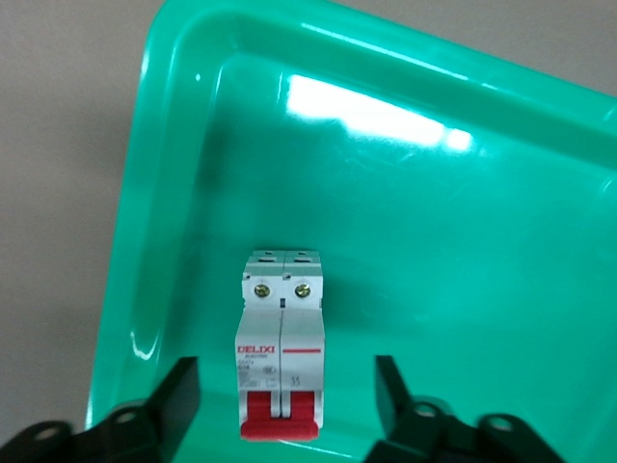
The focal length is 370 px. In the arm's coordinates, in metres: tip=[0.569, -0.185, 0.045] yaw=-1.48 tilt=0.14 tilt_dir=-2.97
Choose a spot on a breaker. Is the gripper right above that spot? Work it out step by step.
Breaker: at (281, 337)
Where the gripper would land: (286, 368)
Error right in the picture ≈ 0.000 m
Error up in the picture ≈ 0.022 m
Picture right, in the arm's axes = (cos(yaw), sin(yaw)) = (cos(-1.48), sin(-1.48)) = (0.091, -0.996)
Picture up, in the arm's axes = (-sin(yaw), cos(yaw)) = (0.996, 0.091)
Move = error right × picture right + error up × picture up = 0.000 × (0.091, -0.996) + 0.022 × (0.996, 0.091) = (0.022, 0.002) m
New position = tip + move = (0.569, -0.185) + (0.022, 0.002) = (0.591, -0.183) m
Length of the move = √(0.022² + 0.002²) = 0.022 m
Lined up (within 0.02 m)? 0.022 ≥ 0.02, so no
